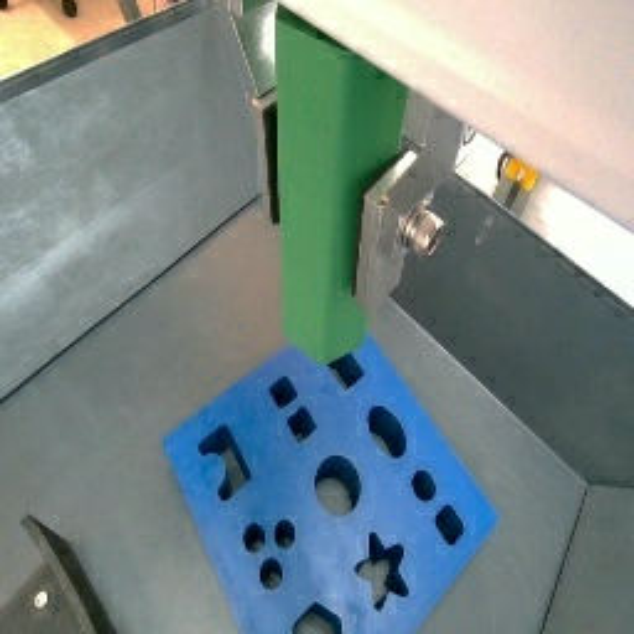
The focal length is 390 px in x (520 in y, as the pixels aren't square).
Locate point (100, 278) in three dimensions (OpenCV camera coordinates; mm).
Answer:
(-255, -35, 468)

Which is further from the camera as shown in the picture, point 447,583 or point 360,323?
point 447,583

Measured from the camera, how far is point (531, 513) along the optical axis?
409 mm

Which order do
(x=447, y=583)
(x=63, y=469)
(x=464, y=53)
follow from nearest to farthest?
1. (x=464, y=53)
2. (x=447, y=583)
3. (x=63, y=469)

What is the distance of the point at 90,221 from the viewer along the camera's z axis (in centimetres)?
46.2

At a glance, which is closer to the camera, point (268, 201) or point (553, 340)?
point (268, 201)

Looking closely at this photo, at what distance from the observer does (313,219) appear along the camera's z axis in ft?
0.403

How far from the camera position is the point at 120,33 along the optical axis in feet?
1.591

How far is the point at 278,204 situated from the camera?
5.49 inches

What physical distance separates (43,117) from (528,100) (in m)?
0.527

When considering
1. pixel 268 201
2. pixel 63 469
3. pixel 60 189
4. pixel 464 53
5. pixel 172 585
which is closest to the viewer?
pixel 464 53

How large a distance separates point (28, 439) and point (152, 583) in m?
0.182

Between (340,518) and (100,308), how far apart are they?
13.41 inches

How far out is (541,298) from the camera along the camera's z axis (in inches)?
15.81

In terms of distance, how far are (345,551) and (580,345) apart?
28.3 cm

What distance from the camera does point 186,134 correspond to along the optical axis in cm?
52.8

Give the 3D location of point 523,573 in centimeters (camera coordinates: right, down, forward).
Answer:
(21.4, 19.2, 38.2)

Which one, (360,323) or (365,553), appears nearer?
(360,323)

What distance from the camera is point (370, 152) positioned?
0.110 metres

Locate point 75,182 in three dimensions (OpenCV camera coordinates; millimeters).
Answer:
(-277, -120, 454)

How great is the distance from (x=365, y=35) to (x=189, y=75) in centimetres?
52.7

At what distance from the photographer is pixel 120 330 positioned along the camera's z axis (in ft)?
1.544

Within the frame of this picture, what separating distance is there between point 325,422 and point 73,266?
32.7 centimetres
